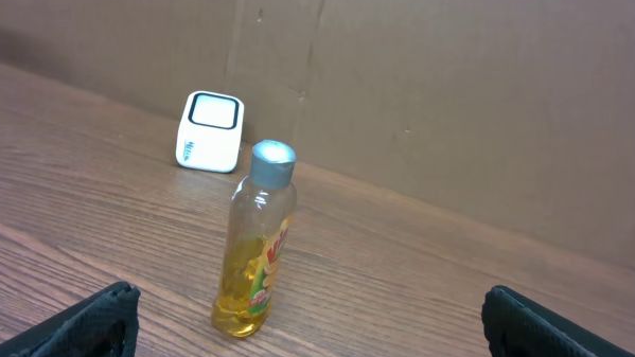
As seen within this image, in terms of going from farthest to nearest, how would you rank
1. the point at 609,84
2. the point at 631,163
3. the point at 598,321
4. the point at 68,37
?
the point at 68,37, the point at 631,163, the point at 609,84, the point at 598,321

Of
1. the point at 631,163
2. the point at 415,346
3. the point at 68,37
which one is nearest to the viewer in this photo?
the point at 415,346

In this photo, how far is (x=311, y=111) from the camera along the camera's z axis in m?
0.616

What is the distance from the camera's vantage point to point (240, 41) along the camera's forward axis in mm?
598

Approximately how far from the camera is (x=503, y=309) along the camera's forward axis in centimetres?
8.6

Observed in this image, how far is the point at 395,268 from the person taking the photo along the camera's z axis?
42.9 centimetres

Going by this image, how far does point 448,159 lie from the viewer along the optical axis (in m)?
0.592

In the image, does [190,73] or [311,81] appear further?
[190,73]

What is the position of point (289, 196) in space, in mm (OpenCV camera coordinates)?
(-20, 13, 252)

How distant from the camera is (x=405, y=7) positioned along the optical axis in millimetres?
521

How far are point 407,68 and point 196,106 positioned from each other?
1.119 ft

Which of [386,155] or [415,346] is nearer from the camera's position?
[415,346]

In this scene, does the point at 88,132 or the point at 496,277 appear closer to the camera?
the point at 496,277

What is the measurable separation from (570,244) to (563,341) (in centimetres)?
67.2

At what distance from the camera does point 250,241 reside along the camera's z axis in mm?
248

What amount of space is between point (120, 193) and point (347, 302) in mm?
303

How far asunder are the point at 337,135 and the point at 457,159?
0.212m

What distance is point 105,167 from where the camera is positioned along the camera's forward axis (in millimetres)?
465

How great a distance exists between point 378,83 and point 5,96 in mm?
632

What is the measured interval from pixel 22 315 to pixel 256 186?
0.676 feet

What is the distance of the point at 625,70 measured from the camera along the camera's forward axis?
0.488m

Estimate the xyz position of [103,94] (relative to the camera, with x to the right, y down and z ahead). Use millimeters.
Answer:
(-441, -173, 703)

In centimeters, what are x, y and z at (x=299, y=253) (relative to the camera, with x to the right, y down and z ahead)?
(-2.1, 8.9, 40.7)
